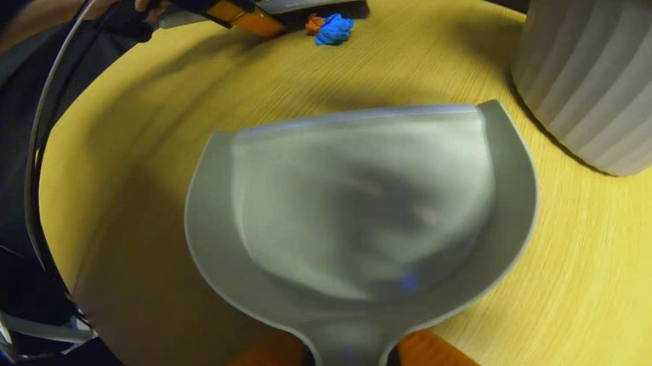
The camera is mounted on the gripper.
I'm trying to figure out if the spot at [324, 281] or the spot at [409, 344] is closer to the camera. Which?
the spot at [409, 344]
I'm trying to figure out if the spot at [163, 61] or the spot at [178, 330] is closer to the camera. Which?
the spot at [178, 330]
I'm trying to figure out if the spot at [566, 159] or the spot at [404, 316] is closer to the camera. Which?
the spot at [404, 316]
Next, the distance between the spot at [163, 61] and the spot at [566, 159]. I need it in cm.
about 53.9 cm
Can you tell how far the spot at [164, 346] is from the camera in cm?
about 14.6 cm
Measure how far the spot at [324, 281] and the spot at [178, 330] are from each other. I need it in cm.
about 12.4 cm
